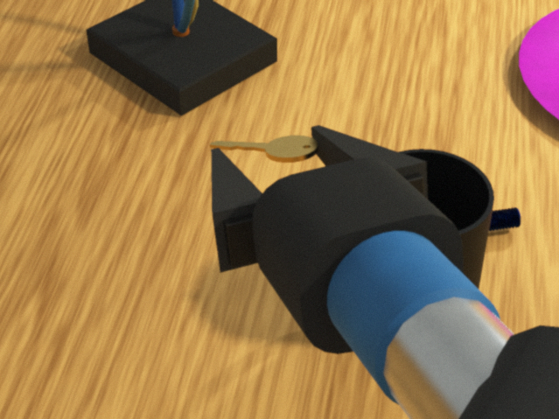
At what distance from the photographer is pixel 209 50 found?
976 mm

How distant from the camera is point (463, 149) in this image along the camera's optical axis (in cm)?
92.2

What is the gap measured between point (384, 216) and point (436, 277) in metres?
0.05

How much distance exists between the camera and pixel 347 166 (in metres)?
0.49

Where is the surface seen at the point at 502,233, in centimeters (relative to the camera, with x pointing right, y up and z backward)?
(17.1, -1.9, -84.8)

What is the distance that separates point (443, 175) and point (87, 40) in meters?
0.40

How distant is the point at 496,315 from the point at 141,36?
64.5cm

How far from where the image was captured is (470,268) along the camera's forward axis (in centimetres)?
72.3

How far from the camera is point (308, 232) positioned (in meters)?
0.45

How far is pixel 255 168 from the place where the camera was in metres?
0.91

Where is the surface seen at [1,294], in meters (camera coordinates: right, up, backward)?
(-0.201, -0.061, -0.807)

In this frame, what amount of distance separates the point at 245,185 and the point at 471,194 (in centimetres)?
27.4

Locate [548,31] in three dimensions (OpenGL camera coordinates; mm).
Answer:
(248, 165, -1024)

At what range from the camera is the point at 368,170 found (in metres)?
0.49

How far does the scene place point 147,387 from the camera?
74.5 centimetres

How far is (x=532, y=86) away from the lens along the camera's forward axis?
96.0 cm
